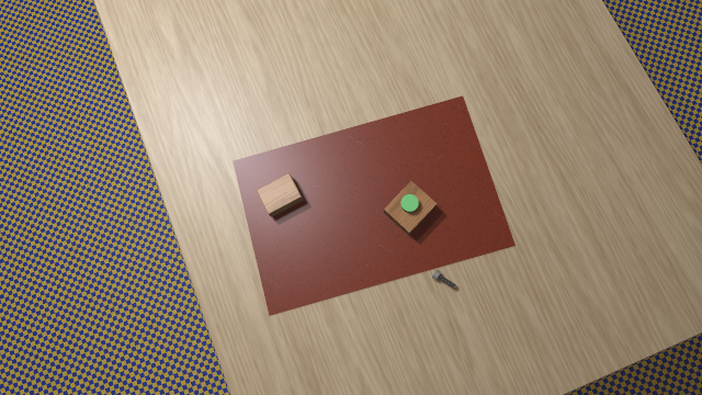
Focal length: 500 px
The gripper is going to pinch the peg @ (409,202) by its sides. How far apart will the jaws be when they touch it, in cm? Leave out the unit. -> 2.7
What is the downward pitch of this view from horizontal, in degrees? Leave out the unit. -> 78
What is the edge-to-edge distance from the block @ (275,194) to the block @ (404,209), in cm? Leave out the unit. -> 13.3
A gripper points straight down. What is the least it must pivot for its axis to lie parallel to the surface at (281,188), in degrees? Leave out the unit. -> 90
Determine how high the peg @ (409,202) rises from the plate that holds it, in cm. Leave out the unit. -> 1.1
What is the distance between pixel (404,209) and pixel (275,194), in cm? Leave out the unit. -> 20.7
